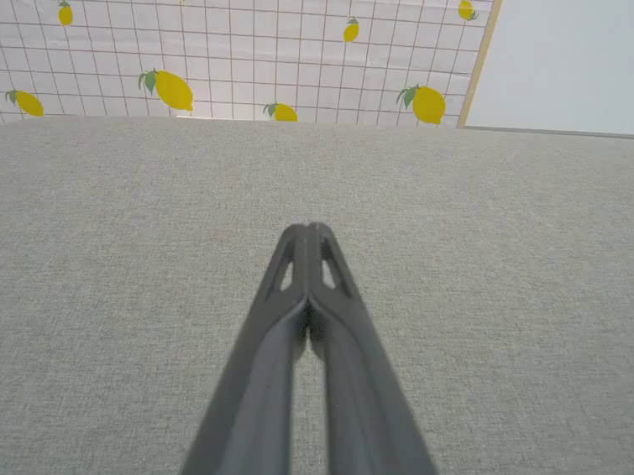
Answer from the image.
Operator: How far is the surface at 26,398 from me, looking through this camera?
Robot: 18.1 cm
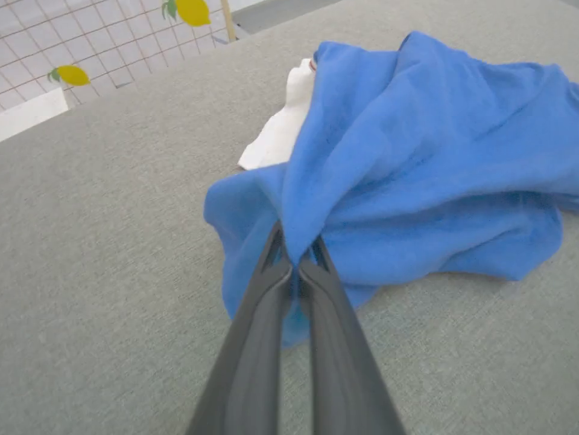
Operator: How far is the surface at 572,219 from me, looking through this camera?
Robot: 24.7 cm
